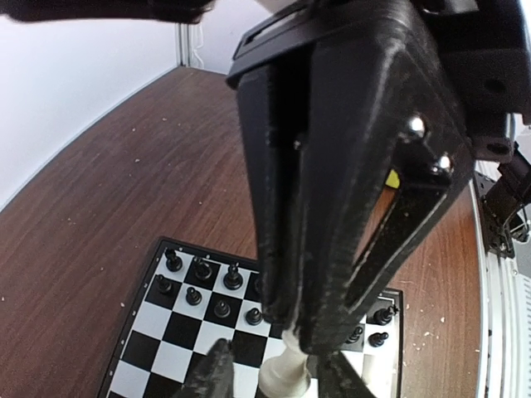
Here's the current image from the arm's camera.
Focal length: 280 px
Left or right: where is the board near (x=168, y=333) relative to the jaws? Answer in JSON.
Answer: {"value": "left"}
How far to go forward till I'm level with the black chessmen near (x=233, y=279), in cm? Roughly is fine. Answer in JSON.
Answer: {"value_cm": 15}
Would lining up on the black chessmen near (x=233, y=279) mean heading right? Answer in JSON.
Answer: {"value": false}
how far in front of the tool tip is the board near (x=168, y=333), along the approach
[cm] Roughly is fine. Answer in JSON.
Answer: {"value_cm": 10}
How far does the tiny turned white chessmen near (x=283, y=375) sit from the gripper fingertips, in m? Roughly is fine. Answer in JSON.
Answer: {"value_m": 0.01}
